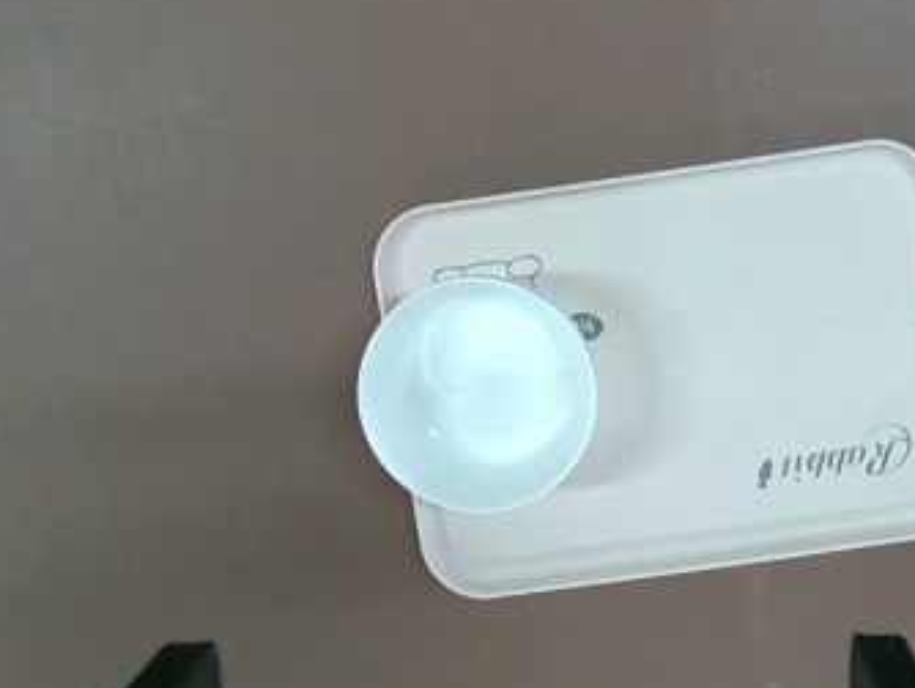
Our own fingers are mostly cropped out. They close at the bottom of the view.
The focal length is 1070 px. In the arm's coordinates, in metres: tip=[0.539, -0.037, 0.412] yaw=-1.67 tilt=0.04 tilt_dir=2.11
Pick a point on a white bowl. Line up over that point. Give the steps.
White bowl: pixel (475, 382)
Where the gripper would land: (615, 284)
Offset right in the picture ~ -0.076 m
Offset up in the picture ~ -0.049 m
Picture right, in the arm's axes = (cos(yaw), sin(yaw)) = (cos(-1.67), sin(-1.67)) = (-0.099, -0.995)
Picture up, in the arm's axes = (-sin(yaw), cos(yaw)) = (0.995, -0.099)
Move = offset right * picture right + offset up * picture up = -0.076 * (-0.099, -0.995) + (-0.049) * (0.995, -0.099) = (-0.041, 0.080) m
Target = tip + move = (0.539, -0.037) + (-0.041, 0.080) = (0.498, 0.043) m
Length of the move = sqrt((-0.041)**2 + 0.080**2) = 0.090 m
Lined up already (within 0.02 m)? 0.090 >= 0.02, so no
